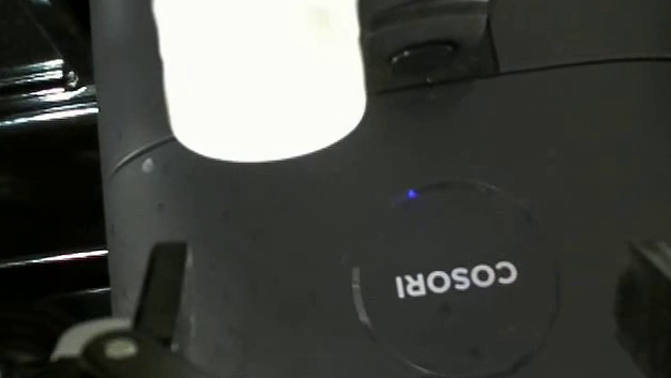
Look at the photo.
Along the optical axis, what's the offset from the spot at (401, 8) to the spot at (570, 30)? about 0.045 m
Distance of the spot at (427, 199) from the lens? about 0.236 m
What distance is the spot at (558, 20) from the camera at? about 0.253 m
